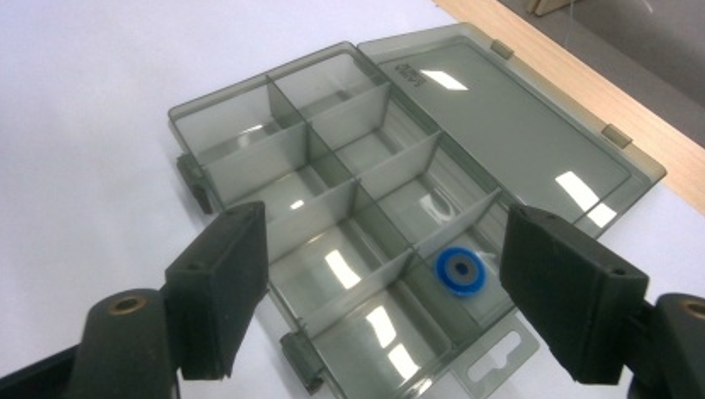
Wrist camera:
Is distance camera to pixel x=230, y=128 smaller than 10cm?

no

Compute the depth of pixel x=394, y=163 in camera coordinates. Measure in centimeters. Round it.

Approximately 21cm.

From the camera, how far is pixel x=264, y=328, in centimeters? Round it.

Pixel x=264, y=328 sits about 19cm away.

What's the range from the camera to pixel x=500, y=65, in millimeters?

310mm, roughly.

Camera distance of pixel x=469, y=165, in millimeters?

It's roughly 221mm from the lens.

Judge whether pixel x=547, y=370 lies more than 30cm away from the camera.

no

